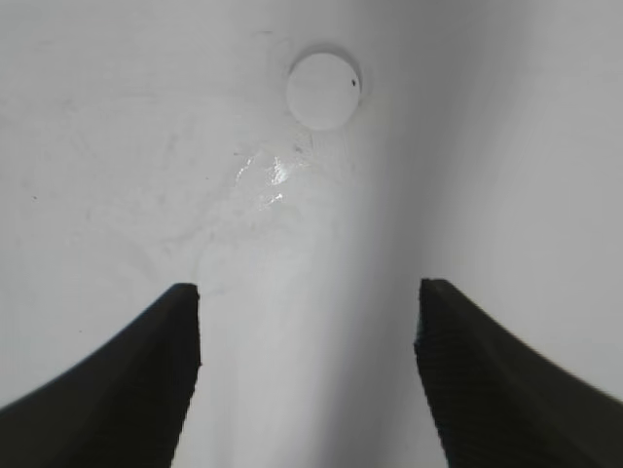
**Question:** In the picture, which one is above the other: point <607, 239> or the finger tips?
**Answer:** point <607, 239>

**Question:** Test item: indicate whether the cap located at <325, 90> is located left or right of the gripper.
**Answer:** right

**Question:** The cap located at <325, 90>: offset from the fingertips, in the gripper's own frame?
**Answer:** right 0.012 m / up 0.029 m / forward 0.157 m

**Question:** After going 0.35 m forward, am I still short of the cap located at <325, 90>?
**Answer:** no

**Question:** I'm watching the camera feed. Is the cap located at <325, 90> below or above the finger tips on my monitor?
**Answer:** above

